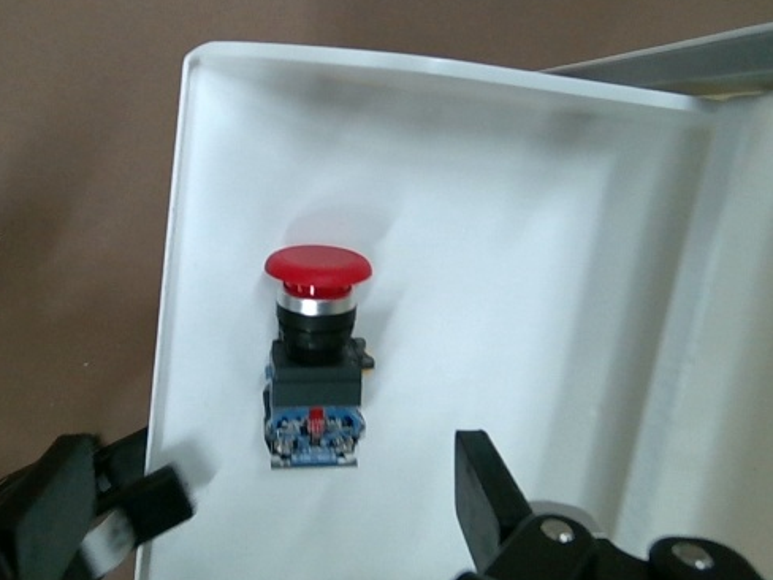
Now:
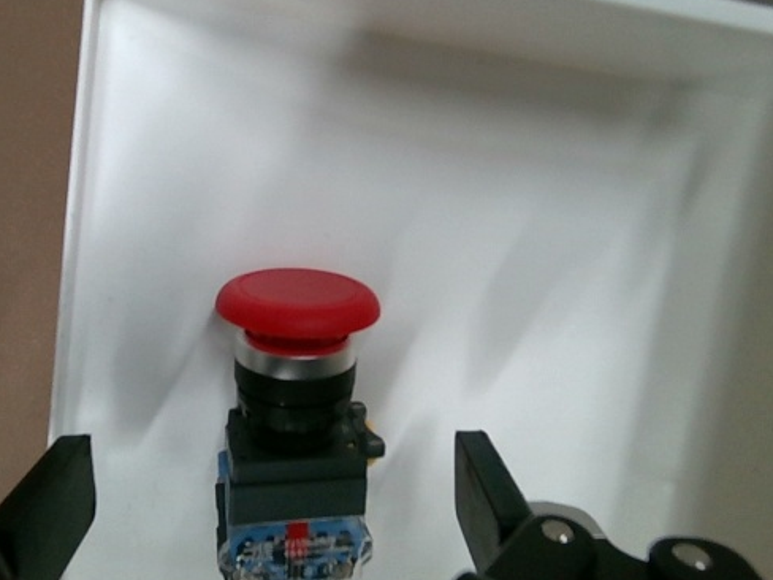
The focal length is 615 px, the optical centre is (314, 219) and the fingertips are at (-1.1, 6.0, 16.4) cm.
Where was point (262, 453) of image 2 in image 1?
[293, 362]
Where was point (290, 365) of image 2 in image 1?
[312, 306]
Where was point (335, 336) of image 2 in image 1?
[342, 287]
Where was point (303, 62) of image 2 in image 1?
[325, 109]
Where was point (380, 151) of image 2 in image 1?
[382, 162]
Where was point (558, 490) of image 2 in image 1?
[506, 410]
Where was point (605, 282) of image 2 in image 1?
[544, 256]
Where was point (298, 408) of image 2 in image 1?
[317, 333]
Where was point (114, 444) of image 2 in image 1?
[197, 357]
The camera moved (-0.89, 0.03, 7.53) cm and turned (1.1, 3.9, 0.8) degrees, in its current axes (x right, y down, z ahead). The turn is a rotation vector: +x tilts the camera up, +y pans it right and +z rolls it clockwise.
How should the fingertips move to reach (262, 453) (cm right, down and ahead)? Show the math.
Same point in image 1: (293, 362)
Lens distortion: small
Corrected for the turn = (293, 362) rotated by (-1.1, -3.9, -0.8) degrees = (253, 376)
Disparity in y = 376 - 453 = -77 px
Pixels from centre = 376 - 219 = 157 px
Depth = (focal length * move down - pixels from centre * move ahead) / disparity = (615 * 0.03 - 157 * 7.53) / (-77) = (18.45 - 1182.21) / (-77) = -1163.76 / (-77) = 15.1 cm
Right of the camera = (x - centre x) * depth / focal length = (262 - 314) * 15.1 / 615 = -1.3 cm
Down from the camera = (y - centre y) * depth / focal length = (453 - 219) * 15.1 / 615 = 5.7 cm
Offset = (right, down, depth) - fingertips = (-1.3, 5.7, 15.1) - (-1.1, 6.0, 16.4) = (-0.2, -0.3, -1.3) cm
Between the fingers? yes
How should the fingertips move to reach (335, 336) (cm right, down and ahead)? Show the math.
Same point in image 1: (342, 287)
Lens distortion: small
Corrected for the turn = (342, 287) rotated by (-1.1, -3.9, -0.8) degrees = (301, 299)
Disparity in y = 299 - 336 = -37 px
Pixels from centre = 299 - 219 = 80 px
Depth = (focal length * move down - pixels from centre * move ahead) / disparity = (615 * 0.03 - 80 * 7.53) / (-37) = (18.45 - 602.4) / (-37) = -583.95 / (-37) = 15.8 cm
Right of the camera = (x - centre x) * depth / focal length = (335 - 314) * 15.8 / 615 = 0.5 cm
Down from the camera = (y - centre y) * depth / focal length = (336 - 219) * 15.8 / 615 = 3.0 cm
Offset = (right, down, depth) - fingertips = (0.5, 3.0, 15.8) - (-1.1, 6.0, 16.4) = (1.6, -3.0, -0.6) cm
Between the fingers? no
